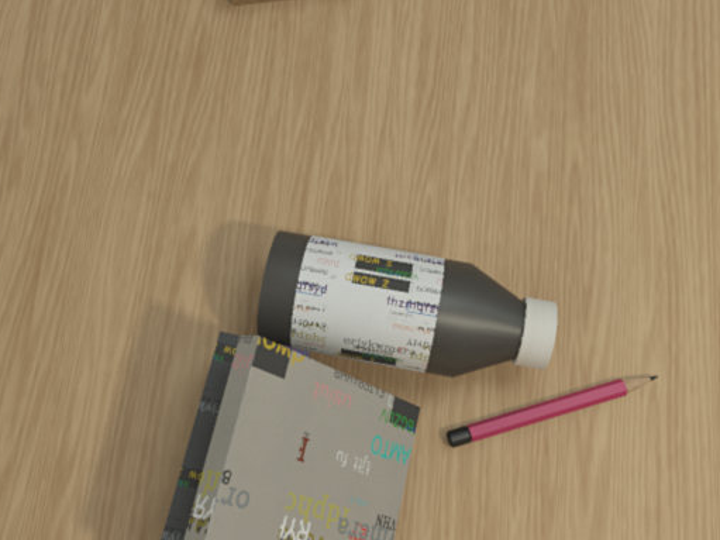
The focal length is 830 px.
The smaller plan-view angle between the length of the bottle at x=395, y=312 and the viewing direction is 81 degrees.
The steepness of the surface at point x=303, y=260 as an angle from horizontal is 16 degrees.
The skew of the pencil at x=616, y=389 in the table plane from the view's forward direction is 71 degrees.
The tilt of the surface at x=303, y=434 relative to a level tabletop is 49 degrees.
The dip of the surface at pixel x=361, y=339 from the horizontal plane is 52 degrees.
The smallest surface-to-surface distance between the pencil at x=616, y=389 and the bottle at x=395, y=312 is 1.8 centimetres.
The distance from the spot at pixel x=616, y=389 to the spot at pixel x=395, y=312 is 11.2 centimetres.
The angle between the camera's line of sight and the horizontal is 72 degrees.
